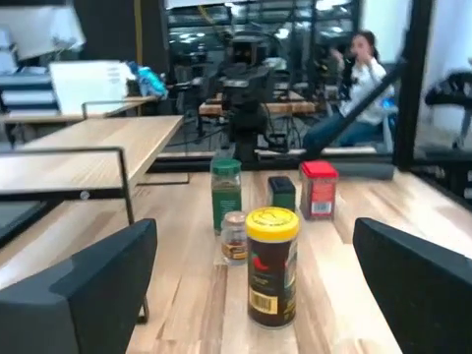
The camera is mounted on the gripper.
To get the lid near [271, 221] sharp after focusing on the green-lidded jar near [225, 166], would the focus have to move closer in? yes
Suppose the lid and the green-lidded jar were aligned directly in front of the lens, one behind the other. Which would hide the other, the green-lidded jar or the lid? the lid
